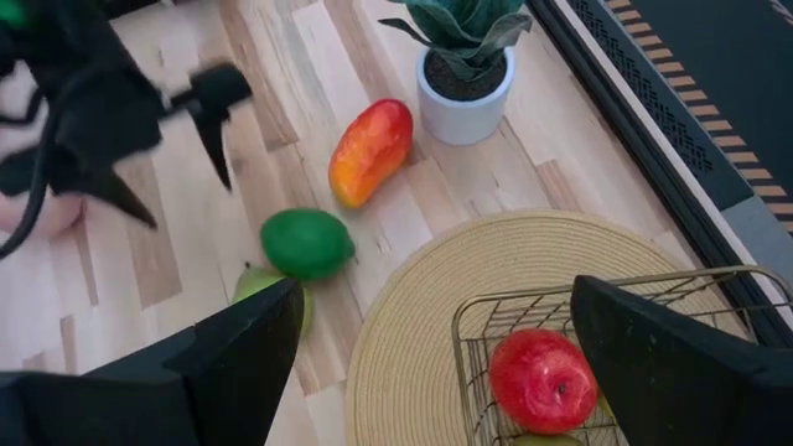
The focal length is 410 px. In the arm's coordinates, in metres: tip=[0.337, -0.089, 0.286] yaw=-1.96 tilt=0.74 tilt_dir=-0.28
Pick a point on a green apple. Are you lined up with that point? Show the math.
Green apple: pixel (252, 279)
Spot straight below the gripper: (444, 357)
Offset right in the picture ≈ -0.177 m
Offset up in the picture ≈ 0.068 m
Picture right, in the arm's axes = (cos(yaw), sin(yaw)) = (cos(-1.96), sin(-1.96)) = (-0.379, -0.925)
Picture up, in the arm's axes = (-sin(yaw), cos(yaw)) = (0.925, -0.379)
Move = offset right × picture right + offset up × picture up = -0.177 × (-0.379, -0.925) + 0.068 × (0.925, -0.379) = (0.130, 0.138) m
Target = tip + move = (0.337, -0.089) + (0.130, 0.138) = (0.467, 0.049) m
Length of the move = √(0.130² + 0.138²) = 0.190 m
Lined up (within 0.02 m)? 0.190 ≥ 0.02, so no
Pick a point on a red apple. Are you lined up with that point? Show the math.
Red apple: pixel (543, 384)
Spot straight below the gripper: (444, 357)
Offset right in the picture ≈ 0.072 m
Offset up in the picture ≈ -0.023 m
Picture right, in the arm's axes = (cos(yaw), sin(yaw)) = (cos(-1.96), sin(-1.96)) = (-0.379, -0.925)
Picture up, in the arm's axes = (-sin(yaw), cos(yaw)) = (0.925, -0.379)
Move = offset right × picture right + offset up × picture up = 0.072 × (-0.379, -0.925) + (-0.023) × (0.925, -0.379) = (-0.049, -0.058) m
Target = tip + move = (0.337, -0.089) + (-0.049, -0.058) = (0.288, -0.147) m
Length of the move = √((-0.049)² + (-0.058)²) = 0.076 m
Lined up (within 0.02 m)? 0.076 ≥ 0.02, so no
